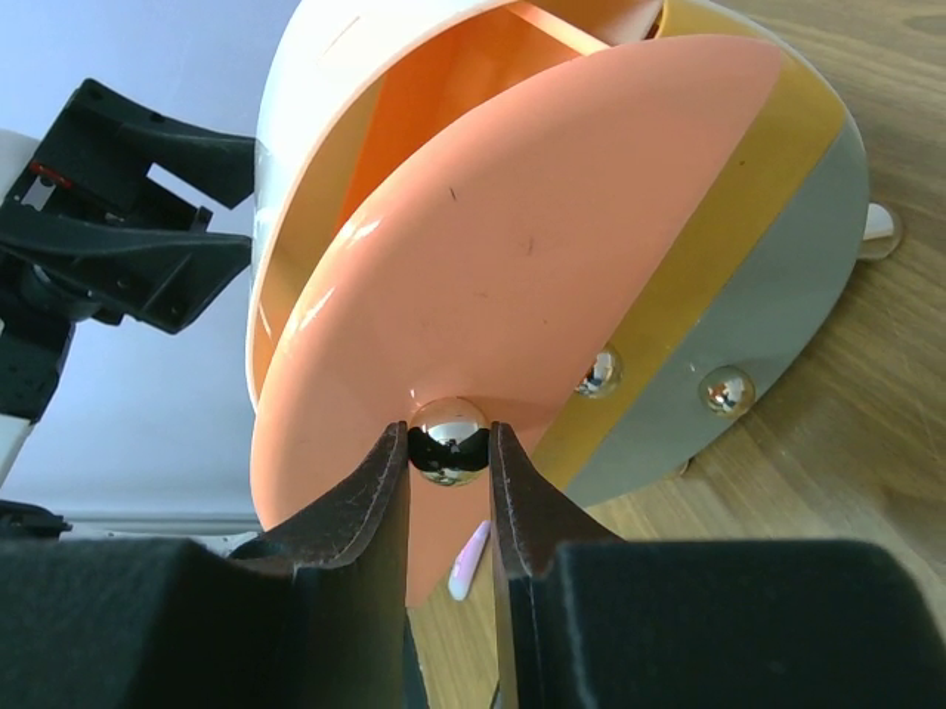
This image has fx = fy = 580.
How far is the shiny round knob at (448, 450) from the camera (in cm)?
14.8
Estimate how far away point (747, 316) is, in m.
0.245
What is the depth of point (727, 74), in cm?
11.9
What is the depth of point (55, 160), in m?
0.307
